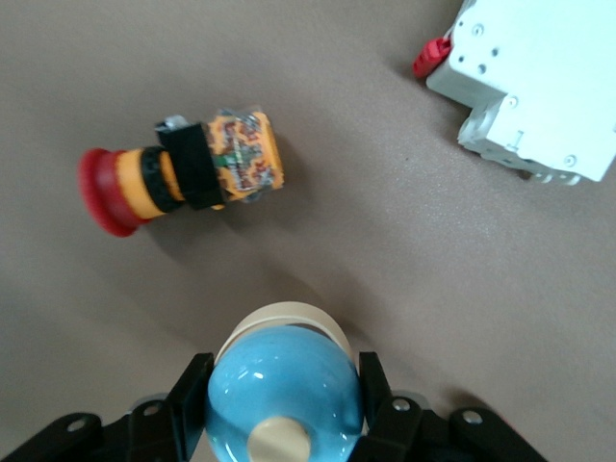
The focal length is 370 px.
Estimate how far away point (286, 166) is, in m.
0.170
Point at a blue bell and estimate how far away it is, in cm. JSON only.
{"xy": [284, 384], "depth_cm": 11.8}
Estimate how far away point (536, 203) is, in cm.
16.4
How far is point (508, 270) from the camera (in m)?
0.170
